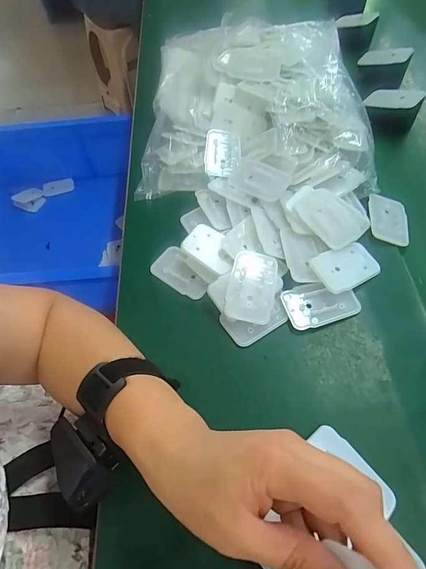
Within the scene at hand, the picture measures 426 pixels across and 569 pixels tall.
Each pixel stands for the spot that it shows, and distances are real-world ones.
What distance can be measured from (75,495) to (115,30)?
1.42 metres

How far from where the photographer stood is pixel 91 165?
30.32 inches

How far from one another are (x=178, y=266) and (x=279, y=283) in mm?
109

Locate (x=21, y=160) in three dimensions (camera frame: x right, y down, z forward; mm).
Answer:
(-407, -263, 747)

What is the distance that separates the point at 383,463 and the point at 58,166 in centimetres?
79.0

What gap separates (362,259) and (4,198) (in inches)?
30.73

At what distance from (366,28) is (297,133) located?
30.6 centimetres

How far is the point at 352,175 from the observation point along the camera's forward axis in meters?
0.40

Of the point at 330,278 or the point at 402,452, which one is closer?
the point at 402,452

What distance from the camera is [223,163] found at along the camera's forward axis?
429mm

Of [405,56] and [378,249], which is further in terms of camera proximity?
[405,56]

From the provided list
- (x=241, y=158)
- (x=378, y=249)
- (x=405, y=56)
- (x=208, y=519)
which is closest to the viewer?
(x=208, y=519)

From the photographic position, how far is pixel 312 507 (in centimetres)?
15.2

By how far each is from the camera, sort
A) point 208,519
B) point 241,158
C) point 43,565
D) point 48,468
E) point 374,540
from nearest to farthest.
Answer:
point 374,540 → point 208,519 → point 43,565 → point 48,468 → point 241,158

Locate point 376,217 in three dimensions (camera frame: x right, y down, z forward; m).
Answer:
(0.177, -0.072, 0.380)

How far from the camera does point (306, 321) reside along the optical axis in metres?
0.33

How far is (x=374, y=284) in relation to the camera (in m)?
0.34

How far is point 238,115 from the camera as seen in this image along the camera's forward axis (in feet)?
1.46

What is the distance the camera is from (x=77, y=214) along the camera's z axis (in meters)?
0.79

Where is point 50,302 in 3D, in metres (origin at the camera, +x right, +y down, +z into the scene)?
(-0.143, 0.016, 0.308)

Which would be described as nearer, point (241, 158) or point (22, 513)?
point (22, 513)

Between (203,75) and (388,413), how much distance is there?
43.1cm

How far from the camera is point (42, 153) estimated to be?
74.1cm
